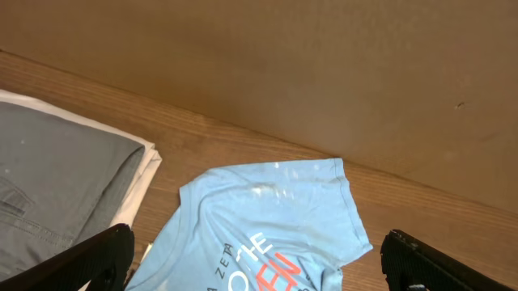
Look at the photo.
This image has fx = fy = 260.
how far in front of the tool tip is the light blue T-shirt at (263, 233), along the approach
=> approx. 26.6 centimeters
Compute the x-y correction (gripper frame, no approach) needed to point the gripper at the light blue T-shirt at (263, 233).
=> 0.6 centimeters to the right, 25.8 centimeters down
